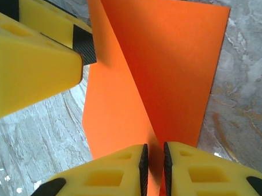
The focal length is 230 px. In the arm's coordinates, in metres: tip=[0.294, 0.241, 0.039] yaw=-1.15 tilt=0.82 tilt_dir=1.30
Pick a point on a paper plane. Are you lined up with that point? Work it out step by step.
Paper plane: at (170, 57)
Spot straight below the gripper: (159, 152)
Error right in the image ≈ -0.008 m, ignoring height (the point only appears right of the landing spot because of the viewpoint)
Error up in the image ≈ 0.042 m
Image right, in the arm's axes = (cos(yaw), sin(yaw)) = (cos(-1.15), sin(-1.15)) = (0.408, -0.913)
Image up, in the arm's axes = (-sin(yaw), cos(yaw)) = (0.913, 0.408)
Move = error right × image right + error up × image up = -0.008 × (0.408, -0.913) + 0.042 × (0.913, 0.408) = (0.035, 0.024) m
New position = tip + move = (0.294, 0.241) + (0.035, 0.024) = (0.329, 0.265) m
Distance to move = √(0.035² + 0.024²) = 0.042 m
Lined up (within 0.02 m)? 0.042 ≥ 0.02, so no
